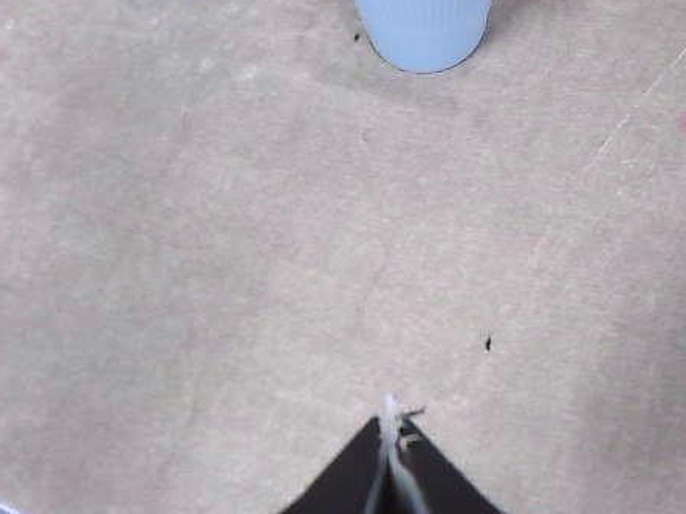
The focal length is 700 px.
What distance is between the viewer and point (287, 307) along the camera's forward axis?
0.989ft

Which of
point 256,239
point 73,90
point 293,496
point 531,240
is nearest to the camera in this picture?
point 293,496

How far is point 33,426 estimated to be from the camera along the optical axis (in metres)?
0.302

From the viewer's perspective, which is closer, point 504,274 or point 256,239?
point 504,274

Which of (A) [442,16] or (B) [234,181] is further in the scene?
(B) [234,181]

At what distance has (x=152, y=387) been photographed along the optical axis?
0.299m

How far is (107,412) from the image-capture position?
0.298 meters

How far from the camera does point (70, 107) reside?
1.174 ft

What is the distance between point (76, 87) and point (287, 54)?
10.6 centimetres

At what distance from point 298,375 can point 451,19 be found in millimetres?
160

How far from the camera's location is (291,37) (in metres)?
0.351

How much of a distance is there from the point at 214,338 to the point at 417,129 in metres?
0.130

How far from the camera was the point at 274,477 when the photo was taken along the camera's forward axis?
0.907ft

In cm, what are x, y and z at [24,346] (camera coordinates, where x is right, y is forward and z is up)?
(-13.9, 31.6, -4.0)

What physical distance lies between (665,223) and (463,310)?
9.1 cm

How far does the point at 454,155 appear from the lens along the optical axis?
1.028 feet

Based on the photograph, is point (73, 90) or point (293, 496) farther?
point (73, 90)

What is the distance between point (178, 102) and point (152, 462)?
6.66 inches

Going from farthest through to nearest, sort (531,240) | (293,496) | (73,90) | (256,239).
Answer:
(73,90), (256,239), (531,240), (293,496)

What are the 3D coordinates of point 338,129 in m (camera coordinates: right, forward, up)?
(-0.002, 0.329, 0.059)

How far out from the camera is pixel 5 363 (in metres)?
0.315

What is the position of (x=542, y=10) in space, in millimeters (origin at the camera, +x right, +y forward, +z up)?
(94, 332, 116)

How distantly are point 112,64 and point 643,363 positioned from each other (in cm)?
28.6
